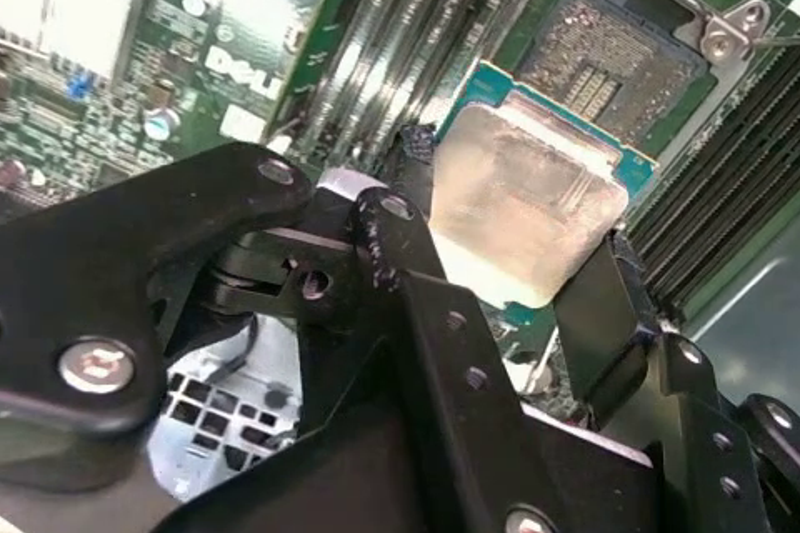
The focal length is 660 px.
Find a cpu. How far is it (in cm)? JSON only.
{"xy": [537, 177], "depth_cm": 13.8}
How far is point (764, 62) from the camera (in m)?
0.20
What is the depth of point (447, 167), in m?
0.14
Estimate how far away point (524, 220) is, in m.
0.14
